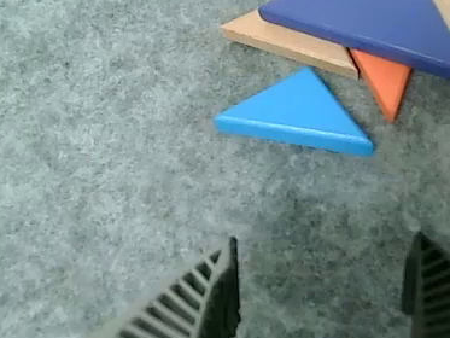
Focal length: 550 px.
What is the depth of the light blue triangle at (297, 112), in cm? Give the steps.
True size ≈ 2.2 cm
Opposite edges: (292, 142), (305, 68)
Size in pixels = √((305 - 292)² + (142 - 68)²) = 75 px
Distance from the camera = focal length · true size / size in pixels = 550 · 2.2 / 75 = 16.1 cm
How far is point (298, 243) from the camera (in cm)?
14.6
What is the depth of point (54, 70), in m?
0.178
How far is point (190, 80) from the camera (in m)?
0.168
